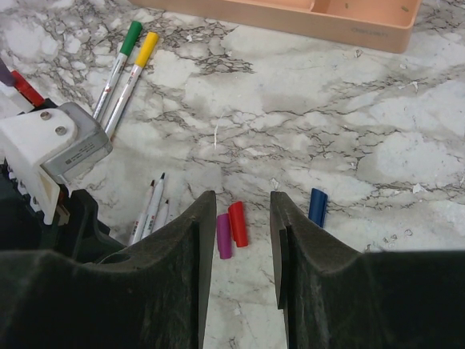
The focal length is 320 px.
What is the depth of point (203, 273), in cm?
10.8
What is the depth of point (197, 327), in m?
0.097
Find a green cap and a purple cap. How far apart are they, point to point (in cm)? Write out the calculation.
Green cap: pixel (136, 28), depth ≈ 36.7 cm
Purple cap: pixel (222, 220), depth ≈ 29.8 cm
Offset across the image ≈ 23.8 cm
Depth offset = 36.7 − 29.8 = 6.9 cm
Total distance = √(offset across the image² + depth offset²) = √(23.8² + 6.9²) = 24.8 cm
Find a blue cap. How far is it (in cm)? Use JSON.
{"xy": [317, 212], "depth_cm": 27.3}
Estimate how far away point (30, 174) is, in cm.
18.5
